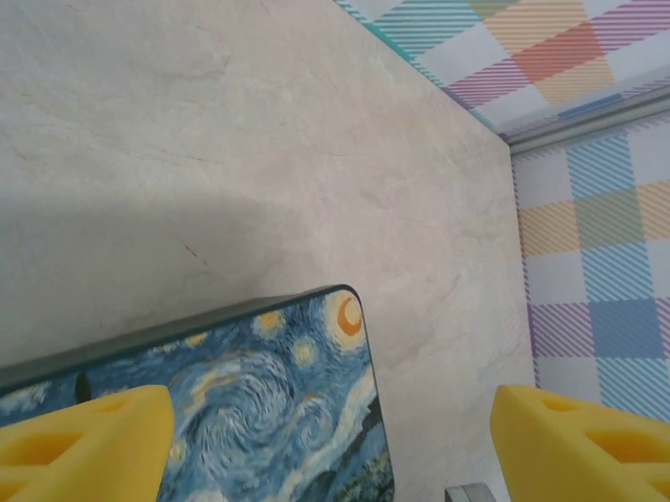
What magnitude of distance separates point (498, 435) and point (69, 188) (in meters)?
0.21

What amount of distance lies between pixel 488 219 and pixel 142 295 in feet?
1.65

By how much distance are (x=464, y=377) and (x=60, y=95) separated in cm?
45.1

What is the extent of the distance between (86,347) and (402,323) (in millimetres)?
274

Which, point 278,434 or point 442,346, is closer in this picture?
point 278,434

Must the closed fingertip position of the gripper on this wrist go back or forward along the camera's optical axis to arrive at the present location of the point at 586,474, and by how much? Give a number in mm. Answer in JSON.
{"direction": "back", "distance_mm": 31}

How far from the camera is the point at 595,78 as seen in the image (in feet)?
1.89

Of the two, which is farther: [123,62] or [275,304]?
[123,62]

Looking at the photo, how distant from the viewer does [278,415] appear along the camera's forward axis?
0.18m

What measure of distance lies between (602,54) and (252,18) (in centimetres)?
47.1

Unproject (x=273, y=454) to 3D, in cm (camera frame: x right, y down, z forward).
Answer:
(-2.3, 8.5, 17.2)

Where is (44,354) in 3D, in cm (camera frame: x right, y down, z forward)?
(-12.6, 4.5, 18.1)

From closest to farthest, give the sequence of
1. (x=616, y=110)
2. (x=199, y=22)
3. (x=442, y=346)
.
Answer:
(x=199, y=22) < (x=442, y=346) < (x=616, y=110)

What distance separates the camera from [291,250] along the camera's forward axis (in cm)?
29.9

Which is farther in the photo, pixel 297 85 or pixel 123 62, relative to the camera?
pixel 297 85

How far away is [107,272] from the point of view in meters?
0.20

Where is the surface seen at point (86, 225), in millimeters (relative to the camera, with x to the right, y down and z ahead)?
(-119, -13, 201)

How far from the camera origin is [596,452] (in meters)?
0.06

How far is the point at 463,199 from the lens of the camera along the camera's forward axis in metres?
0.54

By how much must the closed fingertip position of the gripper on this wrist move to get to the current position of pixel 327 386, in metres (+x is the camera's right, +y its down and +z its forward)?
(-0.002, 0.030, 0.108)

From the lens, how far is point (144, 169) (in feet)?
0.74

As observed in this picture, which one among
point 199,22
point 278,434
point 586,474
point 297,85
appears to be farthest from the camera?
point 297,85

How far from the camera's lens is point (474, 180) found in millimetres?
573

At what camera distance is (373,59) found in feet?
1.38

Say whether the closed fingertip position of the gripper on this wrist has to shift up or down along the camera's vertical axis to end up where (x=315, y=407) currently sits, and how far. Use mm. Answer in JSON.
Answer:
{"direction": "down", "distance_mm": 38}

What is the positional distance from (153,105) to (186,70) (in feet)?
0.12

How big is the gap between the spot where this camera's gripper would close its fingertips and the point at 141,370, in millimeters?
78
